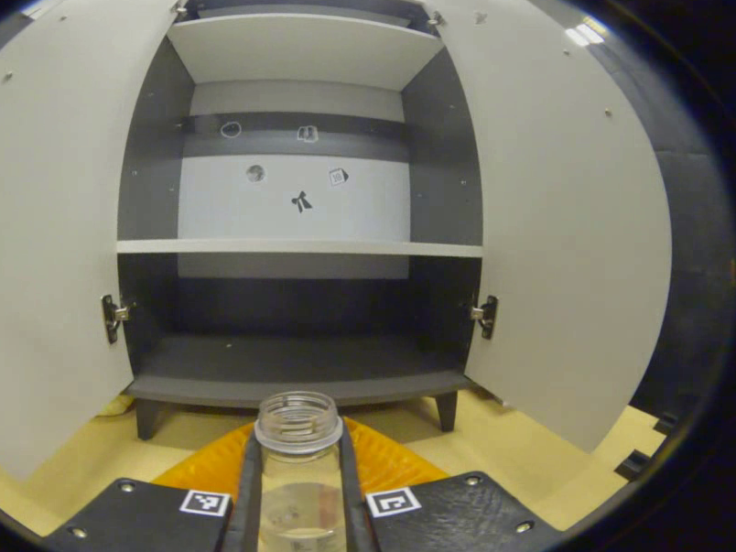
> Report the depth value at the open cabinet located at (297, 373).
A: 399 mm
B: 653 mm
A
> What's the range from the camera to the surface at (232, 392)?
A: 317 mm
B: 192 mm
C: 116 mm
A
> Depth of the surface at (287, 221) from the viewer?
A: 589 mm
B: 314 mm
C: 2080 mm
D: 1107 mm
A
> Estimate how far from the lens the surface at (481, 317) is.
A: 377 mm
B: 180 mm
A
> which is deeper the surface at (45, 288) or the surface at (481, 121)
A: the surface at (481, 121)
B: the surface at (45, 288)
A
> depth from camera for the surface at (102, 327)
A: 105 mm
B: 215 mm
B
